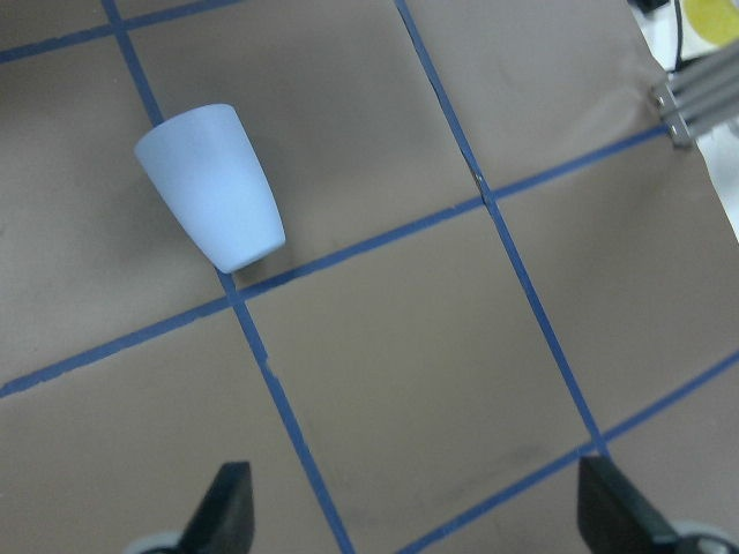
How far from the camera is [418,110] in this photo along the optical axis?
483mm

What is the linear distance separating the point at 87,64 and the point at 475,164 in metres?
0.333

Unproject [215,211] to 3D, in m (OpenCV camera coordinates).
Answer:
(-0.107, -0.046, 0.370)

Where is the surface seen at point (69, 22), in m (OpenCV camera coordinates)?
(-0.240, -0.204, 0.424)

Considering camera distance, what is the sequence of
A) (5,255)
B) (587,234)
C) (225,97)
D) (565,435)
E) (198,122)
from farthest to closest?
(587,234), (565,435), (225,97), (5,255), (198,122)

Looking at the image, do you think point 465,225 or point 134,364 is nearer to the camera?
point 134,364

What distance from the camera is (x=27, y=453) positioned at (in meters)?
0.380

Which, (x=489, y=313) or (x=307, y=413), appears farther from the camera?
(x=489, y=313)

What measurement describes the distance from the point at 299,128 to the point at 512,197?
201mm

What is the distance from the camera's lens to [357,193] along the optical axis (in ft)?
1.511

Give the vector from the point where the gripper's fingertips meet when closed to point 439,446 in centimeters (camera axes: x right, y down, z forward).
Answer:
(4.5, 8.2, 28.9)

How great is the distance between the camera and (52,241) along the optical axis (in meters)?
0.402

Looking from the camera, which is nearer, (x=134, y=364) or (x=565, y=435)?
(x=134, y=364)

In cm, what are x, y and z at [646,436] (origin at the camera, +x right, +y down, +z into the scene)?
(25.4, 14.6, 49.4)

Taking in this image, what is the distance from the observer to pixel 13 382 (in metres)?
0.384

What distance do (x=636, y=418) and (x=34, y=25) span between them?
611mm

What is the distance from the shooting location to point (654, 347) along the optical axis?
508 millimetres

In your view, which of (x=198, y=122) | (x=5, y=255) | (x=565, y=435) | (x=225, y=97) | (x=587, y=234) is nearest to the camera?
(x=198, y=122)

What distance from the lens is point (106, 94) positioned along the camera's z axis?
424 mm

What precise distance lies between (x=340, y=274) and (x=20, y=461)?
0.270 meters

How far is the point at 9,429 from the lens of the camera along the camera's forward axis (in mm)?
380

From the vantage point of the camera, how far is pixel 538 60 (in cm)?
51.9

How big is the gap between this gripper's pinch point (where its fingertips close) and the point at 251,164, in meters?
0.277

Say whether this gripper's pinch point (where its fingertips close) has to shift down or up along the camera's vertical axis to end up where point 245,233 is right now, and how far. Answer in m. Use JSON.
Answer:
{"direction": "up", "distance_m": 0.089}

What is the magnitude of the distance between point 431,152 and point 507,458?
0.276m

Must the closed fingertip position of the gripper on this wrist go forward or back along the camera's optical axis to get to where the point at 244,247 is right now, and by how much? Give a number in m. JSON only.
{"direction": "forward", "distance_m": 0.218}

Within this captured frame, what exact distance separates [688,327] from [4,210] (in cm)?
60.2
